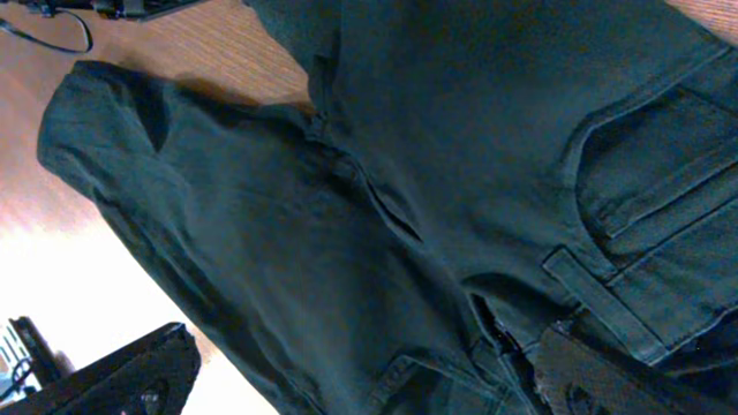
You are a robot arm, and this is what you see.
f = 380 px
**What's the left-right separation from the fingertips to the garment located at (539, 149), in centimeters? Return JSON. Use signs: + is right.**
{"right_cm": 9.9}

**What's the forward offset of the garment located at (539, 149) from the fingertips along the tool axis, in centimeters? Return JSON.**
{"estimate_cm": 13.9}

